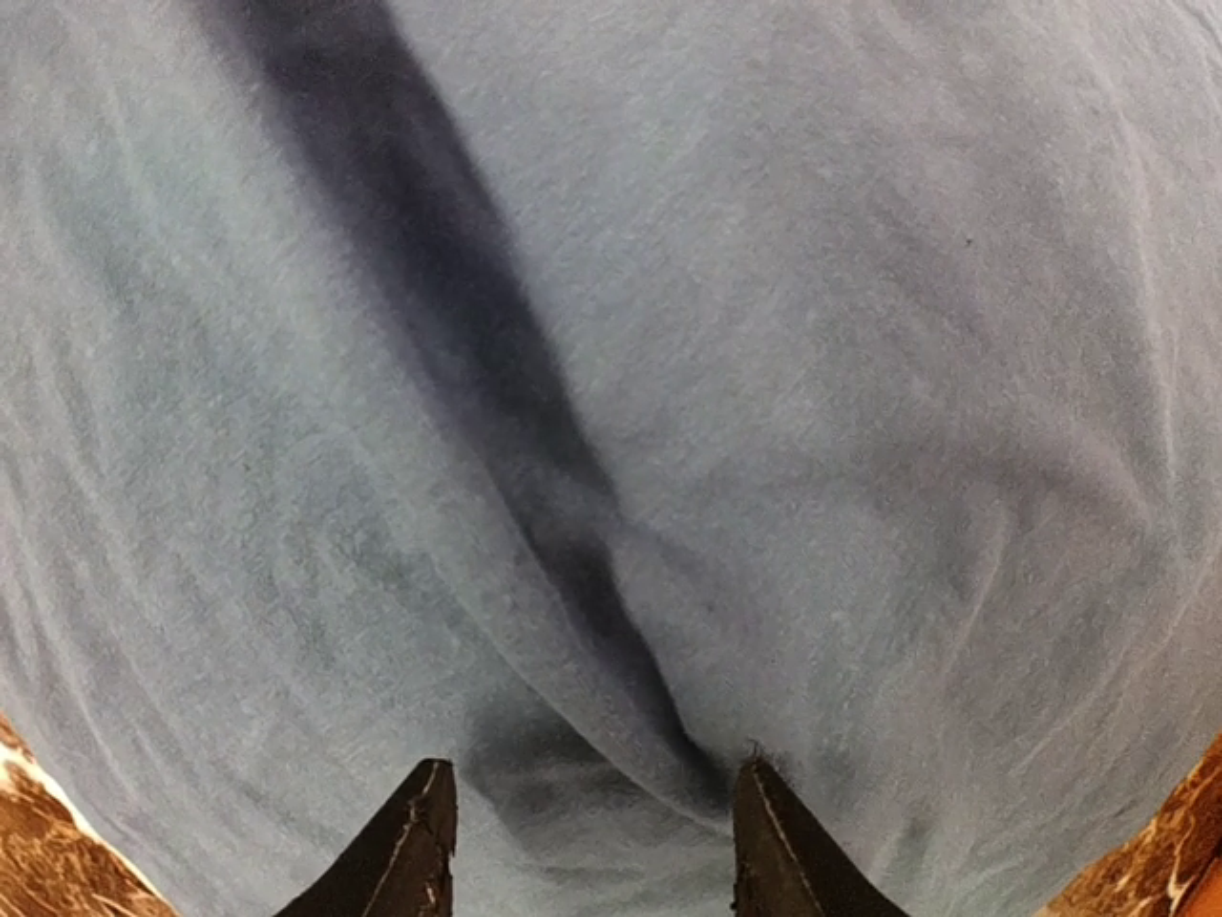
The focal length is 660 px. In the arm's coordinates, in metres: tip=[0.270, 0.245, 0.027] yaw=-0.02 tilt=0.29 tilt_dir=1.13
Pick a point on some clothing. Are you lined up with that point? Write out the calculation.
Clothing: pixel (867, 262)
Spot straight below the gripper: (589, 759)
Error right in the image ≈ 0.043 m
Error up in the image ≈ 0.081 m
Image right, in the arm's axes = (cos(yaw), sin(yaw)) = (cos(-0.02), sin(-0.02)) = (1.000, -0.020)
Image up, in the arm's axes = (-sin(yaw), cos(yaw)) = (0.020, 1.000)
Move = error right × image right + error up × image up = 0.043 × (1.000, -0.020) + 0.081 × (0.020, 1.000) = (0.045, 0.080) m
Goal = tip + move = (0.270, 0.245) + (0.045, 0.080) = (0.315, 0.325) m
Distance to move = √(0.045² + 0.080²) = 0.092 m
Lined up (within 0.02 m)? 0.092 ≥ 0.02, so no
